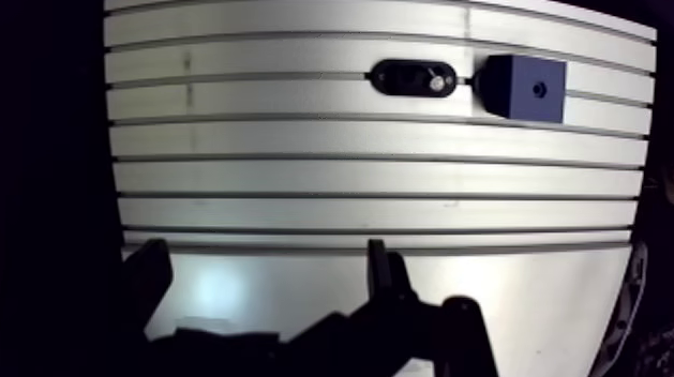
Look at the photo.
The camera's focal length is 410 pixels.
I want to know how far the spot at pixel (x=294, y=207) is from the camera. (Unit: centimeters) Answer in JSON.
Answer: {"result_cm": 52.6}
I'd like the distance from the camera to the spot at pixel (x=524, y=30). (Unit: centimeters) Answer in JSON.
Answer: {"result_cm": 46.4}
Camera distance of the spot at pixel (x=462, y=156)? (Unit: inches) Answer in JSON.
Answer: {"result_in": 20.3}
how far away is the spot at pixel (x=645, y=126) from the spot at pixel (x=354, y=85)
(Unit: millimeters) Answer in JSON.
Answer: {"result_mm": 457}
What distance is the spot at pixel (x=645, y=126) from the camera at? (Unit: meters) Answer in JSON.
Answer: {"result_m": 0.499}
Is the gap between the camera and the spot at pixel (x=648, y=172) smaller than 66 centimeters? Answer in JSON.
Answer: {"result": false}
